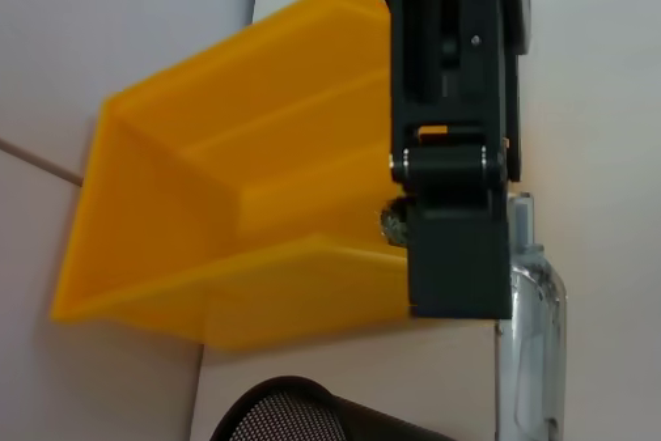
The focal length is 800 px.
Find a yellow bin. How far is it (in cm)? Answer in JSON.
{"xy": [238, 185], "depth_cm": 53.5}
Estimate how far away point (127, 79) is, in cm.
52.8
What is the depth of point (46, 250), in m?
0.445
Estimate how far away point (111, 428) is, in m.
0.452
